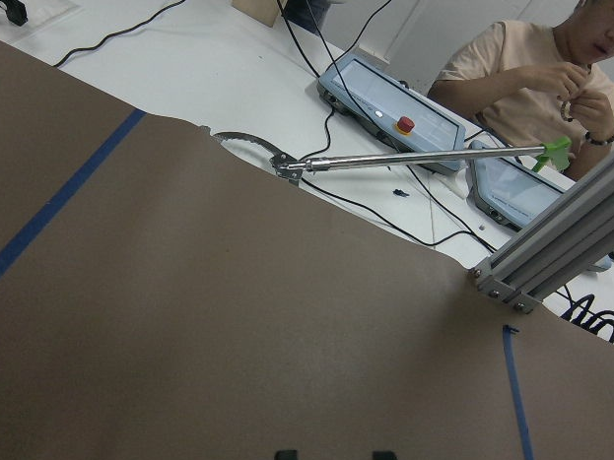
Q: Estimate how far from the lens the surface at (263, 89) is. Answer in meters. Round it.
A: approx. 0.77 meters
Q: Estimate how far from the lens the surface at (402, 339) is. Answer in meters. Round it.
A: approx. 0.38 meters
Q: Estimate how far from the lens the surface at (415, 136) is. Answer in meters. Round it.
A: approx. 0.83 meters
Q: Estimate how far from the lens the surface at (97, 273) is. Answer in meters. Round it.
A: approx. 0.29 meters
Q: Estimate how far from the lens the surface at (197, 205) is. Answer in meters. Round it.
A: approx. 0.37 meters
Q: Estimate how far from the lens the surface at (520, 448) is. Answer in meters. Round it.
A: approx. 0.36 meters
